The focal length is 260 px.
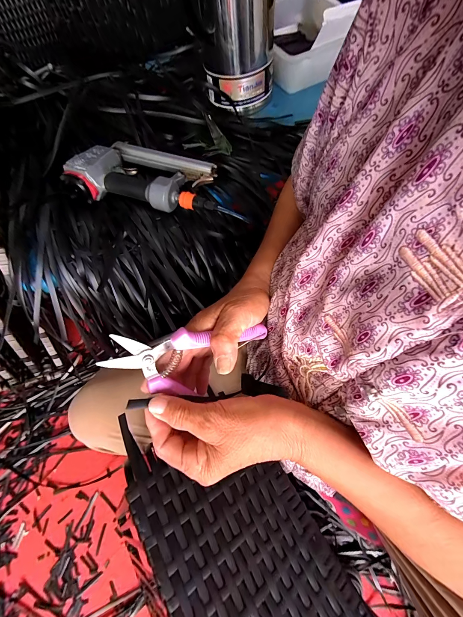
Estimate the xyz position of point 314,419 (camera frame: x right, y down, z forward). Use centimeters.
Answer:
(7.1, 9.5, 22.4)

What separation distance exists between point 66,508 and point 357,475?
2.957ft

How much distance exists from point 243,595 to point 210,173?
59.4cm

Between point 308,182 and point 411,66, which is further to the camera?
point 308,182

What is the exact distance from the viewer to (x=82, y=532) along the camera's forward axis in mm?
720

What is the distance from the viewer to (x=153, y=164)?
1.685 ft

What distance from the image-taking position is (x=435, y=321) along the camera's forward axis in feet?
0.46

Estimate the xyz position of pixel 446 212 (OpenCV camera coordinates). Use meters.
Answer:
(0.111, -0.050, 0.135)

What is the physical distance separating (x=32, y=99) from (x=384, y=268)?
0.78m

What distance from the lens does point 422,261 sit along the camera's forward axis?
0.479ft

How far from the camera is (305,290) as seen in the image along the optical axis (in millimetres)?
225

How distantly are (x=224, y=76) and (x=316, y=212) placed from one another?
0.51 metres

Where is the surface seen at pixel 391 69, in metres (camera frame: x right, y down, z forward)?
(0.094, -0.141, 0.153)

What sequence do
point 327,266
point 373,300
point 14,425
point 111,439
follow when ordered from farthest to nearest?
1. point 14,425
2. point 111,439
3. point 327,266
4. point 373,300

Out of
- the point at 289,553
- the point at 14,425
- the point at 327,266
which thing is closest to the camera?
the point at 327,266

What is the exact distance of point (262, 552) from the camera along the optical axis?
0.30 meters

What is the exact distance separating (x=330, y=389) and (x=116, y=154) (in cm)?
55.1

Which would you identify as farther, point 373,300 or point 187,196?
point 187,196

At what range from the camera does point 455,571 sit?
0.19 m

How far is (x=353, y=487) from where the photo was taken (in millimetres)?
208

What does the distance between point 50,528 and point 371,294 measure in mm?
1030

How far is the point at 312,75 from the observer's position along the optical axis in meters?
0.59

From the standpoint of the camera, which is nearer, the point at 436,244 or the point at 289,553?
the point at 436,244
